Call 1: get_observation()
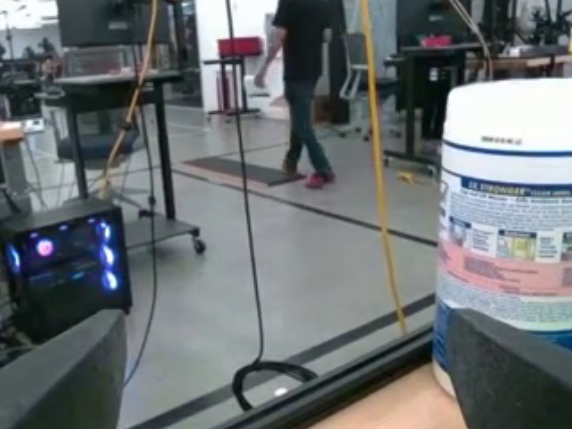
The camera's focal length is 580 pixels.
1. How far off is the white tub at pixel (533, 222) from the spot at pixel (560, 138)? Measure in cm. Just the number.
5
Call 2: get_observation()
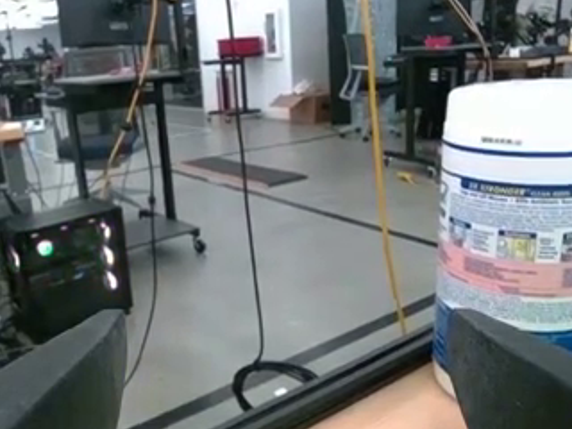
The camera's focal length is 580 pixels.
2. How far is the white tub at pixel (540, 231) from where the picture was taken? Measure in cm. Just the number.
33
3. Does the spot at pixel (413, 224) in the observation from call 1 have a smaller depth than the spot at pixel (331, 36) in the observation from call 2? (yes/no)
Yes
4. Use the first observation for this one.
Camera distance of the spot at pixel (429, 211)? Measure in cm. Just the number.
295
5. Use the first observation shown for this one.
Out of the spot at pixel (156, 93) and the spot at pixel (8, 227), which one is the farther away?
spot at pixel (156, 93)
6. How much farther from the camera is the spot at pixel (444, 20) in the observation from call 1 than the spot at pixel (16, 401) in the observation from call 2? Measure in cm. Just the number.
390
